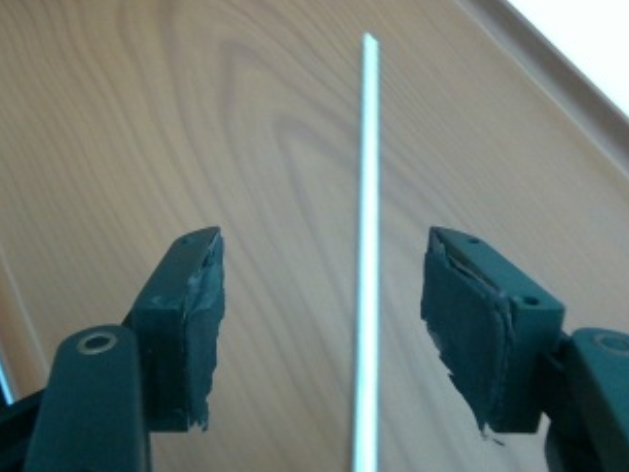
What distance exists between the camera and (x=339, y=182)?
0.19 meters

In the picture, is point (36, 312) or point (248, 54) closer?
point (36, 312)

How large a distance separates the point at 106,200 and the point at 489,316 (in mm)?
161

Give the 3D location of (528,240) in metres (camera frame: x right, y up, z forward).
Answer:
(0.088, -0.002, 0.189)

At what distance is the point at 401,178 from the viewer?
7.69 inches

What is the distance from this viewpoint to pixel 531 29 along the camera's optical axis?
21.9 centimetres

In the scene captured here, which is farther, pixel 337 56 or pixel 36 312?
pixel 337 56

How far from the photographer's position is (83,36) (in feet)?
0.70

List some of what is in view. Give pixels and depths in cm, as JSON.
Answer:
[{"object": "chopstick", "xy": [368, 246], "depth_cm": 18.3}, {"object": "tray", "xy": [159, 114], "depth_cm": 19.9}]

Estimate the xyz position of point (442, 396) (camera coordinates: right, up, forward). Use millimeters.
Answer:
(46, -58, 165)

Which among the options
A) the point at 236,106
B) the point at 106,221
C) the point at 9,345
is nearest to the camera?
the point at 9,345

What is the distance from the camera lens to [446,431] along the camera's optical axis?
0.16 meters

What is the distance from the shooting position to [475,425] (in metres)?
0.16

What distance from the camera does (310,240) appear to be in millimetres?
183

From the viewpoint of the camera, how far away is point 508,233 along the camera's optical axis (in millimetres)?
189

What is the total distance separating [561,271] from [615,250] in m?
0.03

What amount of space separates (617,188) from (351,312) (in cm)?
12.9

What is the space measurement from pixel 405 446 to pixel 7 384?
14.1cm
